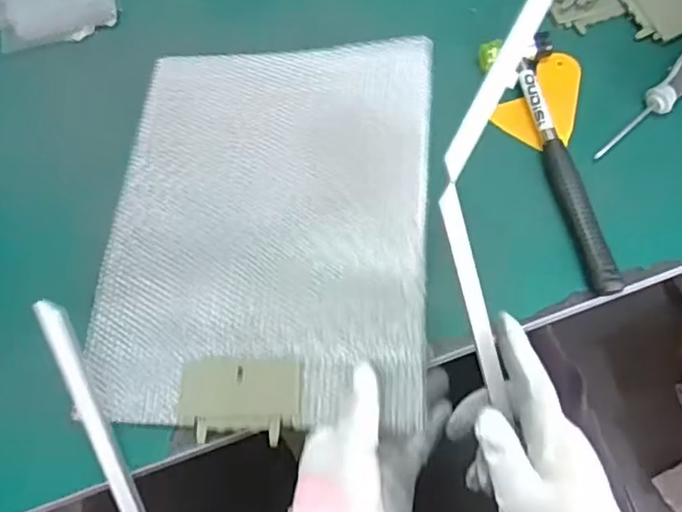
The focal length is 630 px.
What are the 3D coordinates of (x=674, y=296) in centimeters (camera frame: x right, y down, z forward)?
(61.8, 7.6, 117.1)

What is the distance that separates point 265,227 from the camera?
1.648 ft

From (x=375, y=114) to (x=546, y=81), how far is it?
0.160m

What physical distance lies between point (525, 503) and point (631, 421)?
902 millimetres

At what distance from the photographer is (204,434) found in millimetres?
433

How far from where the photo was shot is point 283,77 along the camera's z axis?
0.563m

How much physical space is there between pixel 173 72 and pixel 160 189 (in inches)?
4.84

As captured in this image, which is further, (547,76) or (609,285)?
(547,76)

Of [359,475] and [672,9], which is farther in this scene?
[672,9]

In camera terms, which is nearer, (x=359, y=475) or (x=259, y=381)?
(x=359, y=475)

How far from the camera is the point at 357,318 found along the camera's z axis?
0.447 meters

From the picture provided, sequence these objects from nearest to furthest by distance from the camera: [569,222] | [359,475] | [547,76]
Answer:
1. [359,475]
2. [569,222]
3. [547,76]

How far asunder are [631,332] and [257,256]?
928 millimetres

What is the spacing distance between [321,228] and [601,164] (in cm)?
24.7

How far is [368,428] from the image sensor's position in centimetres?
39.2

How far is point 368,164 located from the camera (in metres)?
0.502

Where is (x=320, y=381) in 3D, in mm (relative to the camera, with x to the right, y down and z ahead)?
(-14, 86, 431)

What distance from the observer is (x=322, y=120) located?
536mm

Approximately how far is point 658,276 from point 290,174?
296 millimetres

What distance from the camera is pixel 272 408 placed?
430 millimetres

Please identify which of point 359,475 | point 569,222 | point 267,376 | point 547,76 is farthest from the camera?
point 547,76

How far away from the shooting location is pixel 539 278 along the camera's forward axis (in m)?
0.487

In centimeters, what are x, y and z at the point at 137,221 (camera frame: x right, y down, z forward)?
(-16.4, -2.7, 51.0)
